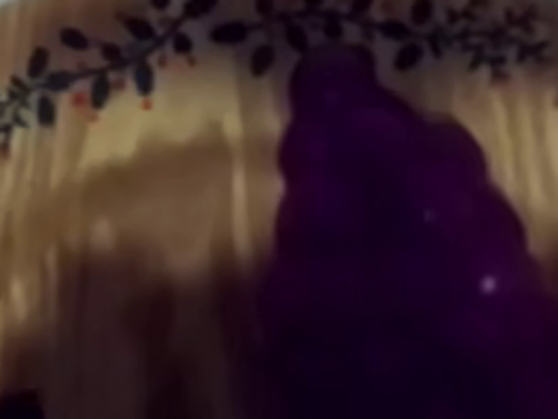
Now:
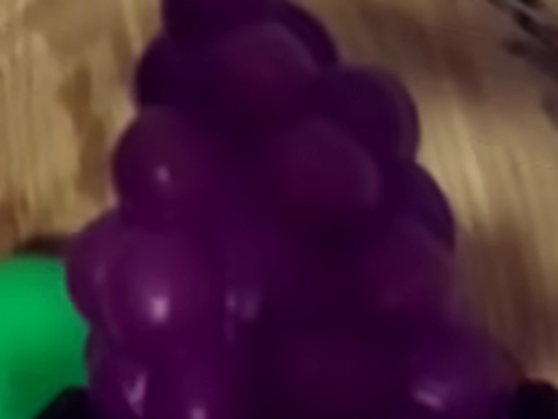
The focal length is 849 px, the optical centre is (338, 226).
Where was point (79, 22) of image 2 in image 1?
[164, 214]
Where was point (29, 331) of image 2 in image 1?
out of view
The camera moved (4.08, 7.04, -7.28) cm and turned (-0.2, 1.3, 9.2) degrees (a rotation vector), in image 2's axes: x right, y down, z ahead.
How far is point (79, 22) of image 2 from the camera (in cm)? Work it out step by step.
Match in image 1: (164, 214)
Lens distortion: too large to triangulate
Depth: about 26.0 cm
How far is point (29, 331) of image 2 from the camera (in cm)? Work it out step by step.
Match in image 1: out of view, so can't triangulate
Depth: about 20.6 cm
